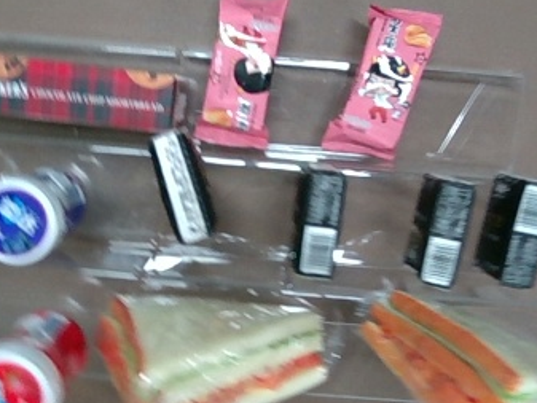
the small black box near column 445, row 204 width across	4 cm.
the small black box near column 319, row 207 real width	3 cm.
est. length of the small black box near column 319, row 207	7 cm.
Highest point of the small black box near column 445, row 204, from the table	14 cm.
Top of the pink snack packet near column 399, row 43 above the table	7 cm.
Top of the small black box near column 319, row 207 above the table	14 cm.
